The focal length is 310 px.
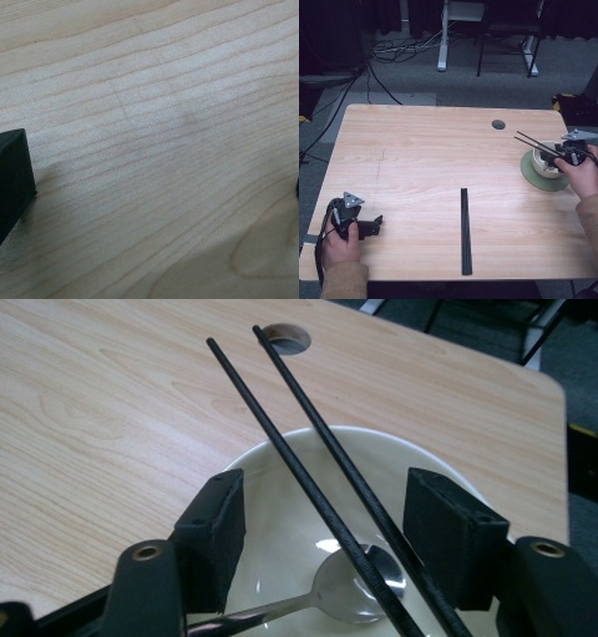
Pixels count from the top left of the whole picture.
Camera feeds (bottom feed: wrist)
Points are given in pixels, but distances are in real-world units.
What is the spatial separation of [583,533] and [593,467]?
0.931 ft

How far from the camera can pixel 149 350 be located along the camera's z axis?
26.1 centimetres

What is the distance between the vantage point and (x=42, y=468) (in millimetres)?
192

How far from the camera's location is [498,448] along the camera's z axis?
232 mm

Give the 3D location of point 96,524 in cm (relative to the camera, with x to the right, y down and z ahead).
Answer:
(-11.6, 3.3, 17.5)

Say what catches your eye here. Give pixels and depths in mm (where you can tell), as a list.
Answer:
- bowl [282,510]: 148 mm
- metal spoon [346,580]: 139 mm
- chopsticks [312,485]

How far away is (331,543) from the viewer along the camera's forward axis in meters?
0.15

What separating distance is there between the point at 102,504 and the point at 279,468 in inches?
4.72

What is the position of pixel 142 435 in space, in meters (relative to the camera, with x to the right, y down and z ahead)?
(-0.109, -0.022, 0.212)

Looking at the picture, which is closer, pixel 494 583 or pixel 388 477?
pixel 494 583

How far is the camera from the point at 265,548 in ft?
0.48

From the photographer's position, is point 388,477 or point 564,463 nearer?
point 388,477

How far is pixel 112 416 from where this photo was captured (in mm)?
219

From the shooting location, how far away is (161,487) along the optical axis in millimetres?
192

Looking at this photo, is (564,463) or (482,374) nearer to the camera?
(564,463)

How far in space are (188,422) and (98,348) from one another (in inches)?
4.62

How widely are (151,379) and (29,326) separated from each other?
0.431 feet

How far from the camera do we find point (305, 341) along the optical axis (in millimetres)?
288
